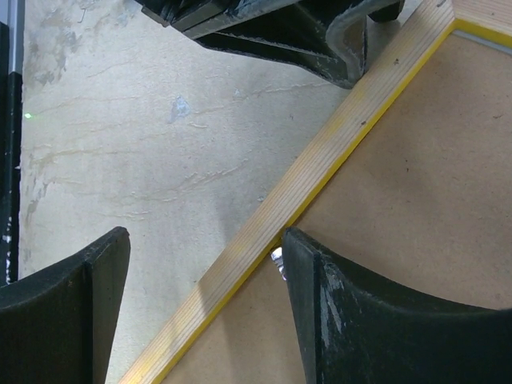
<question>Which way is the board at [439, 176] from the fingertips, left or right, and how far? Use centimetres. No need to be exact. Format: JSON Count right as positive.</question>
<answer>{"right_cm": 9}</answer>
<question>Range to the board at [439, 176]? Use centimetres. No need to be exact. Format: JSON</question>
<answer>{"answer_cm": 13}</answer>
